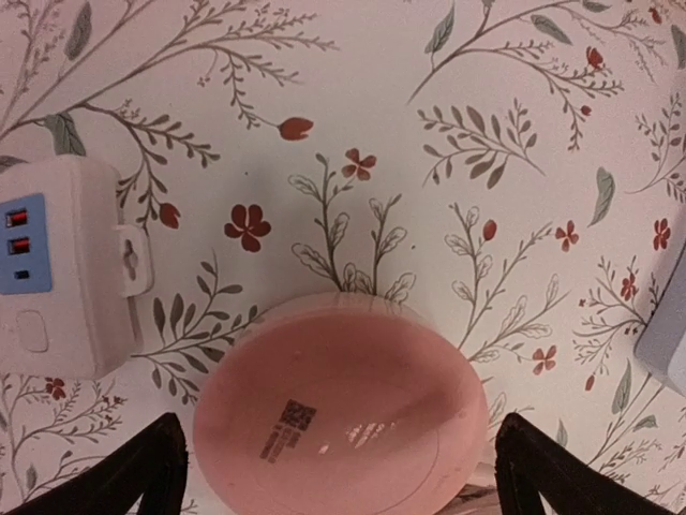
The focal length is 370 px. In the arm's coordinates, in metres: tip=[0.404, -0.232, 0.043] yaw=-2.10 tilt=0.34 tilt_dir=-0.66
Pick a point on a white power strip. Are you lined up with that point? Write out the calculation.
White power strip: at (75, 265)
Where the gripper would land: (339, 422)
Offset right in the picture ≈ -0.086 m
Offset up in the picture ≈ 0.047 m
Picture right, in the arm's axes = (cos(yaw), sin(yaw)) = (cos(-2.10), sin(-2.10)) = (-0.505, -0.863)
Picture up, in the arm's axes = (-sin(yaw), cos(yaw)) = (0.863, -0.505)
Move = offset right · picture right + offset up · picture up = -0.086 · (-0.505, -0.863) + 0.047 · (0.863, -0.505) = (0.084, 0.050) m
New position = tip + move = (0.404, -0.232) + (0.084, 0.050) = (0.488, -0.182) m
Distance to move = √(0.084² + 0.050²) = 0.098 m
Lined up (within 0.02 m)? 0.098 ≥ 0.02, so no
